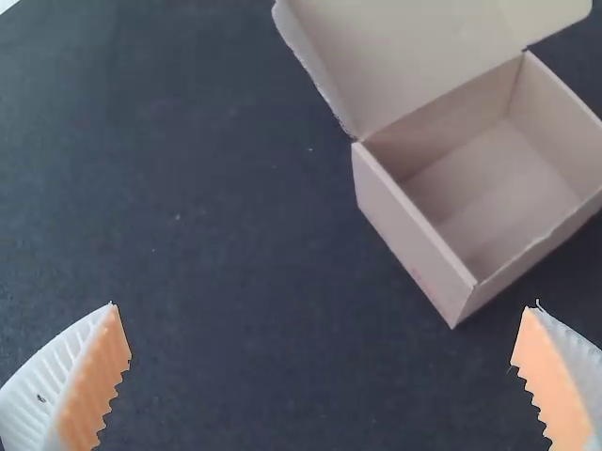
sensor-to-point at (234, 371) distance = 37.3 centimetres
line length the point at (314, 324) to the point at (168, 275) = 12.8 centimetres
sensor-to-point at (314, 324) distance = 38.4 centimetres
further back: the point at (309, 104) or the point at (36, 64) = the point at (36, 64)
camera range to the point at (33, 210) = 45.2 centimetres
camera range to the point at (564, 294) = 37.5 centimetres
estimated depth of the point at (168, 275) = 41.0 centimetres
